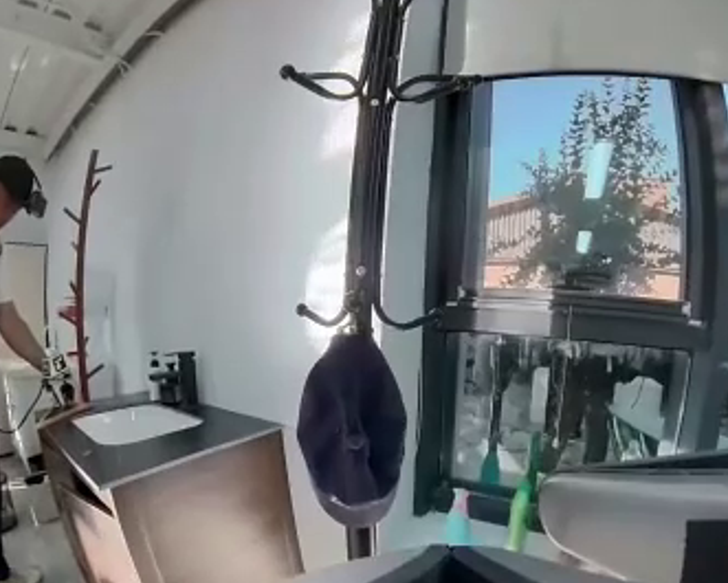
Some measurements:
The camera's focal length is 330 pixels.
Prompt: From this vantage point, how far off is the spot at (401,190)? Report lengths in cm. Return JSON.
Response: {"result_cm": 81}

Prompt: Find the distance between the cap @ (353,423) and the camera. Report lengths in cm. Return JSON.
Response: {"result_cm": 31}

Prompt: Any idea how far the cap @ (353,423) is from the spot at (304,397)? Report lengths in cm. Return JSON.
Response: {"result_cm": 7}

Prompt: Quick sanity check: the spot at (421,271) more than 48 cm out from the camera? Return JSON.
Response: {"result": true}

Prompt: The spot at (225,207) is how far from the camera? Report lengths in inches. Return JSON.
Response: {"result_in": 42}

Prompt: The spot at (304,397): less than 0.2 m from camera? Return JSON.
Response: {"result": false}

